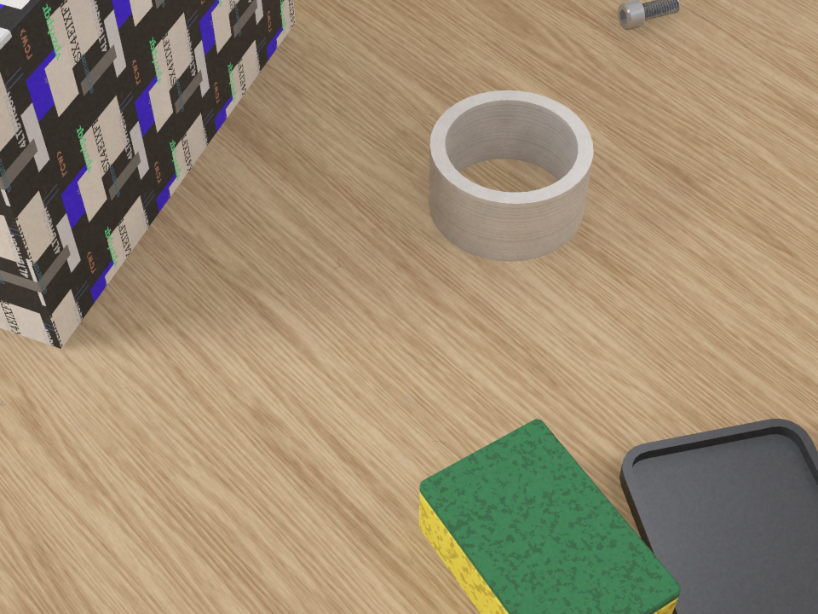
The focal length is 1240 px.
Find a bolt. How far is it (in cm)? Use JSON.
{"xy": [644, 12], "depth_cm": 83.4}
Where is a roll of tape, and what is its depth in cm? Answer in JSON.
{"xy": [509, 138], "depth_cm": 75.2}
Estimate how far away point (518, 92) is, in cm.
73.3
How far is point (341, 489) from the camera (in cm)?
61.7
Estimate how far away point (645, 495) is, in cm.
61.2
